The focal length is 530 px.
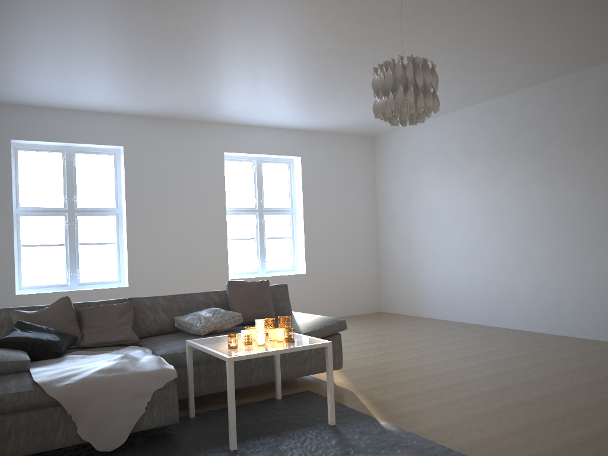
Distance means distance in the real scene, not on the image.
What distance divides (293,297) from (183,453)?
4762 millimetres

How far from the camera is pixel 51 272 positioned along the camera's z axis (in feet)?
20.3

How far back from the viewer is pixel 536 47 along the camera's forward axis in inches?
187

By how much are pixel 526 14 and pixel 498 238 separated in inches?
119

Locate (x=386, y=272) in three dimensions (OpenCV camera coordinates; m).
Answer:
(1.29, 0.57, 8.24)

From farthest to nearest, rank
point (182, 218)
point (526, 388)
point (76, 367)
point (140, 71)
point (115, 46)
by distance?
point (182, 218) → point (140, 71) → point (115, 46) → point (526, 388) → point (76, 367)

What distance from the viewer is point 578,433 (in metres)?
2.89

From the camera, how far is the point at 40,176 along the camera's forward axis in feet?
20.2

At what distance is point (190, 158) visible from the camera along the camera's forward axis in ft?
22.5

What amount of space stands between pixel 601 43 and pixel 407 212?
3560 millimetres

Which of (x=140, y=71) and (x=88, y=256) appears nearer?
(x=140, y=71)

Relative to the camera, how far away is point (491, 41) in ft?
14.9

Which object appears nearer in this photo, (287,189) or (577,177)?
(577,177)

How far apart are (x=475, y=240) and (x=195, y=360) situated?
14.3 ft

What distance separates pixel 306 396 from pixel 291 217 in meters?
4.30

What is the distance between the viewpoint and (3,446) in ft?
8.50

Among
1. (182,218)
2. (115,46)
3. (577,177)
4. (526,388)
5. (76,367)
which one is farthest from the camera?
(182,218)

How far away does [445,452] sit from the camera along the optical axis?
269 centimetres

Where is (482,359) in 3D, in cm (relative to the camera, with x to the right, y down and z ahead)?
(161, 111, 475)

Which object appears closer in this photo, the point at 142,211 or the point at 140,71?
the point at 140,71

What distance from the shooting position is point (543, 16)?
13.4ft

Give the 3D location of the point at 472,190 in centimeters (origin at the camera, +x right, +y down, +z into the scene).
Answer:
(215, -58, 673)

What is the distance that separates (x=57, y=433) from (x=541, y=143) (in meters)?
5.44
